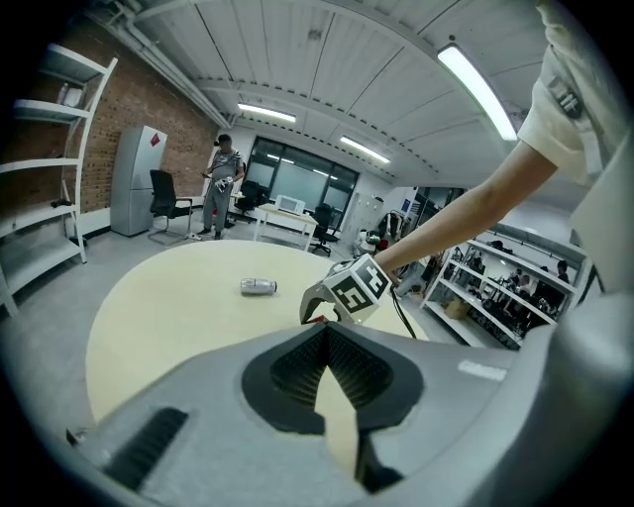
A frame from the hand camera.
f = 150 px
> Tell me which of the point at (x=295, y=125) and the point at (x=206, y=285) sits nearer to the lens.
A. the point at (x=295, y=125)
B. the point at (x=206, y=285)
B
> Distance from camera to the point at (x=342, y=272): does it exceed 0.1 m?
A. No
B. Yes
B
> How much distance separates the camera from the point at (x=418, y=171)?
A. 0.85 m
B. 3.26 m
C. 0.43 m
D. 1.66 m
B
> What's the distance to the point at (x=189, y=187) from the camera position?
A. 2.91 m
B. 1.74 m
A
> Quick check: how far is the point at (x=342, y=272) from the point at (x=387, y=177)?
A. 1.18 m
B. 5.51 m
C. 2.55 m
B
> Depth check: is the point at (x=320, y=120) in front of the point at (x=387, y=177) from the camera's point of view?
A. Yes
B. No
A
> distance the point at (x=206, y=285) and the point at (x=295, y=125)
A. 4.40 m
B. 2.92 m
A
